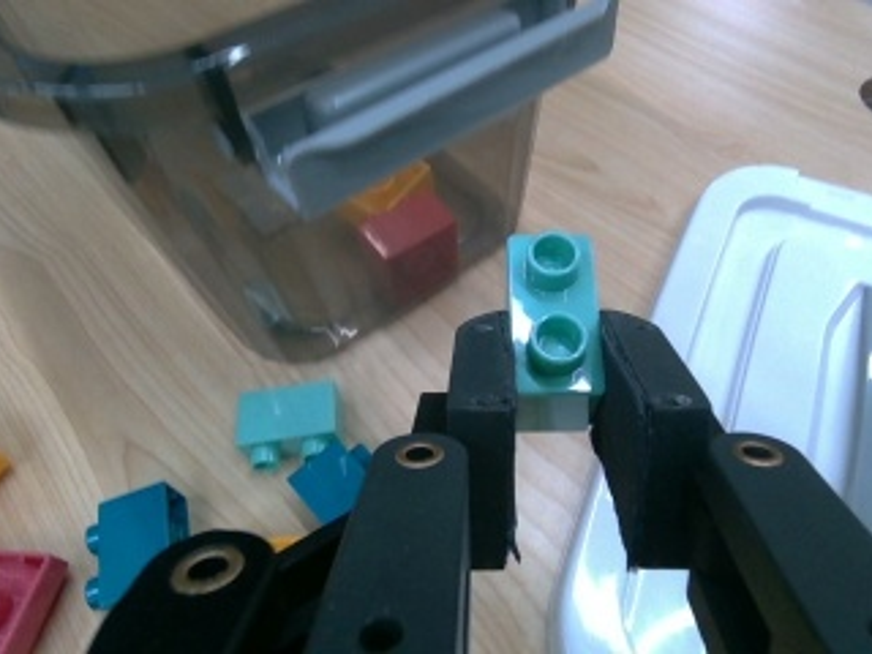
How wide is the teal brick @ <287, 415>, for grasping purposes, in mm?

It's about 23 mm across.

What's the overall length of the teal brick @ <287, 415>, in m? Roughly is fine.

About 0.03 m, I think.

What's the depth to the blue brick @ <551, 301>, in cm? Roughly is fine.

Looks like 11 cm.

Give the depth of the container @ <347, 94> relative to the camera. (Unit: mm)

Somewhere near 127 mm.

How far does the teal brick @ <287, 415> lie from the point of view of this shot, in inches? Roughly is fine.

It's roughly 8 in from the lens.

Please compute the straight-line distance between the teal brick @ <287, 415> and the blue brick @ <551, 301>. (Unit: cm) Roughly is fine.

Roughly 12 cm in a straight line.

